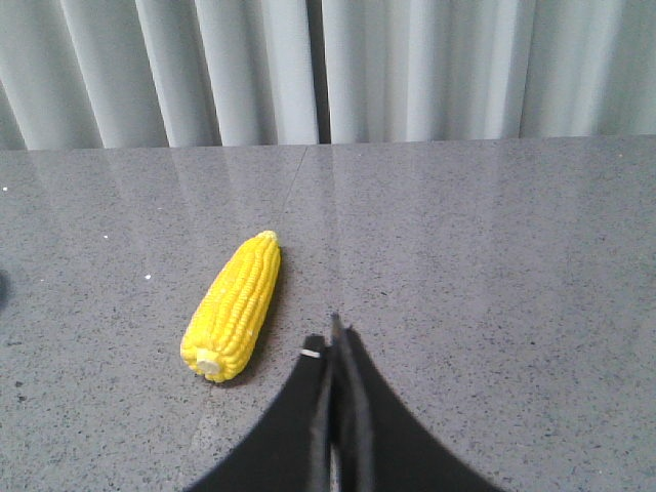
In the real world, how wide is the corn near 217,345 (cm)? ~4.8 centimeters
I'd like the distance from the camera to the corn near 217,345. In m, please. ~0.352 meters
